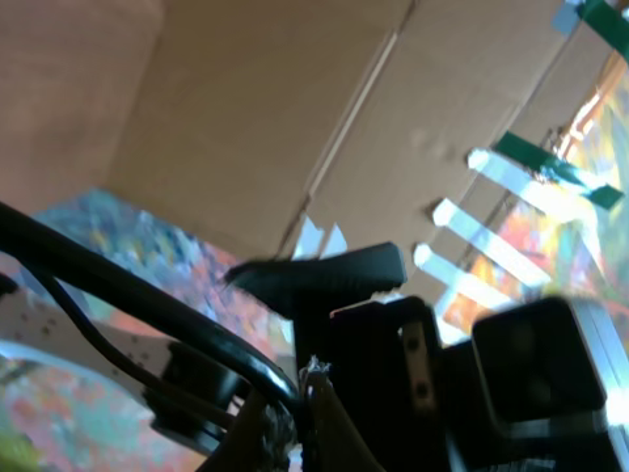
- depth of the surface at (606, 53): 34.4 inches
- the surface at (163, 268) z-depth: 41.0 inches
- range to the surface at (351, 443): 2.4 inches
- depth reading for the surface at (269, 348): 44.5 inches
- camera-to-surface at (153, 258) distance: 40.7 inches
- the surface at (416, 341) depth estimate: 7.8 inches
